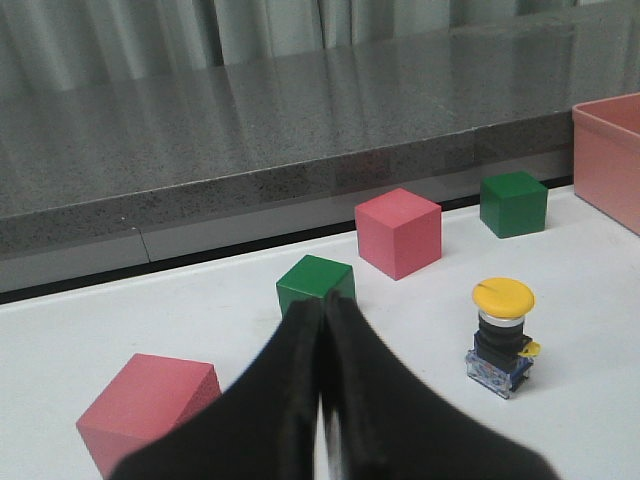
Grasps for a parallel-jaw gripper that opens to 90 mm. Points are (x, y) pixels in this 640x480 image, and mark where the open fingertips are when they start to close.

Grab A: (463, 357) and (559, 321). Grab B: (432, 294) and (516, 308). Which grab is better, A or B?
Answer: A

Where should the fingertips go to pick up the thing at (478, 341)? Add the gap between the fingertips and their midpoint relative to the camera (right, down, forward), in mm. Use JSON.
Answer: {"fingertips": [[455, 322], [549, 336]], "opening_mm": 60, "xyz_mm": [123, 76, 335]}

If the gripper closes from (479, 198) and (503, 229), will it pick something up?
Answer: No

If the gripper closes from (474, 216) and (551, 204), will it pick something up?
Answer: Yes

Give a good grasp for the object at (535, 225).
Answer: [[473, 217], [550, 202]]

